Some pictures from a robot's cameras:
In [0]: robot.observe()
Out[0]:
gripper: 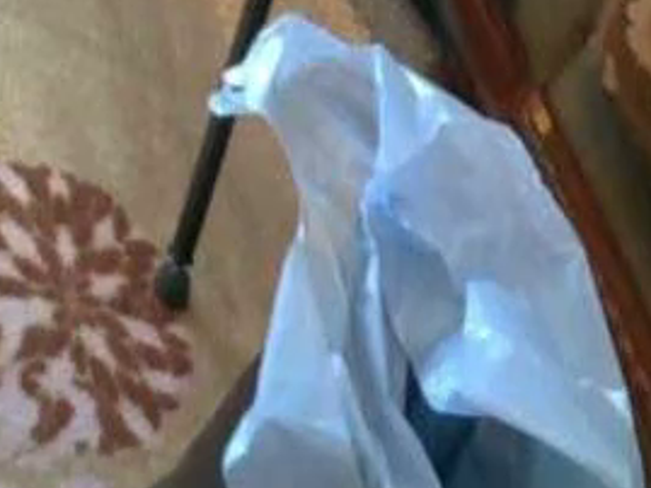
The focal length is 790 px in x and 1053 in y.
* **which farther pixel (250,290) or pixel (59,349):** Pixel (250,290)
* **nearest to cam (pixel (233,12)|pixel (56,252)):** Pixel (56,252)
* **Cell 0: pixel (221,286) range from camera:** 77.0 centimetres
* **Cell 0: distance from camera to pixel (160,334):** 69.2 centimetres
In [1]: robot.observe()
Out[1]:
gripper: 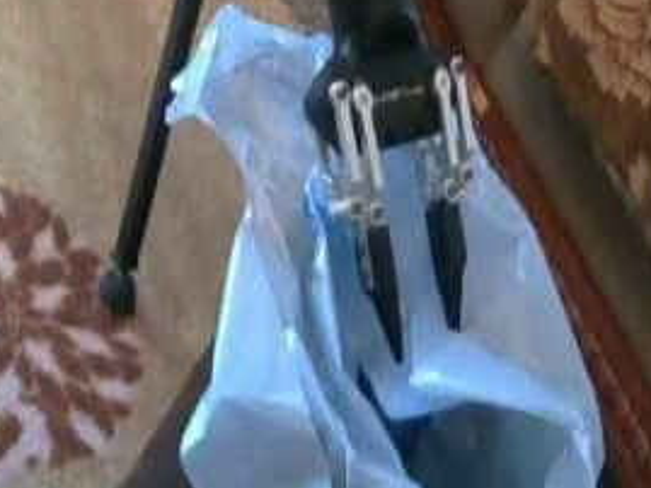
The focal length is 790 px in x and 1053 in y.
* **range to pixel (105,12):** 96.3 centimetres
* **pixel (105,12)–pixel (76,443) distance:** 48.5 centimetres
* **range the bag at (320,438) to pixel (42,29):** 63.0 centimetres
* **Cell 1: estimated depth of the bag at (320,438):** 36.4 centimetres
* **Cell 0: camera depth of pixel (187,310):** 72.7 centimetres
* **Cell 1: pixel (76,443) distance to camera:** 60.2 centimetres
